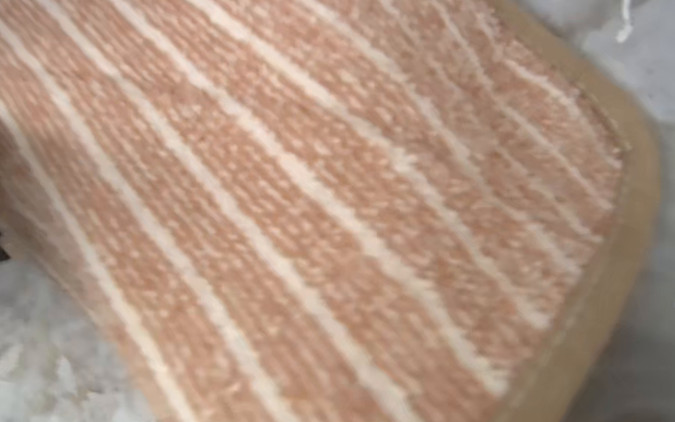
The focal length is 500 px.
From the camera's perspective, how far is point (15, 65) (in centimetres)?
13.5

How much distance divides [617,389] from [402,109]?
7.5 centimetres

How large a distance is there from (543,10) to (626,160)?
4.4 centimetres

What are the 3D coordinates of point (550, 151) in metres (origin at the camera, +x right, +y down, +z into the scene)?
(0.049, -0.012, 0.116)

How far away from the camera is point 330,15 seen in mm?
132

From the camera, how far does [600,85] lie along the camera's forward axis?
123mm

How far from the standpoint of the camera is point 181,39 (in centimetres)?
13.5

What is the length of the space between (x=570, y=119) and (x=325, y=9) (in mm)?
66

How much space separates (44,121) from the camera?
4.94 inches

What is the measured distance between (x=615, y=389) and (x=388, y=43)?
91mm

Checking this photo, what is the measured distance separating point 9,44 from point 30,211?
0.052 m

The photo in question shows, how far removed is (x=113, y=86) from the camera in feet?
0.420

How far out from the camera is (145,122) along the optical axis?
0.121 metres

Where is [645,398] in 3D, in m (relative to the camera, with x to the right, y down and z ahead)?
(0.065, 0.037, 0.106)

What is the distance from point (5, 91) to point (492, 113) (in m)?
0.127

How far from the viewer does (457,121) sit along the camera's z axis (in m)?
0.119

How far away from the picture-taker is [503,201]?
0.111m

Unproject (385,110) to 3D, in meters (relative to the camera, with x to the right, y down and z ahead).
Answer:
(0.011, -0.022, 0.118)
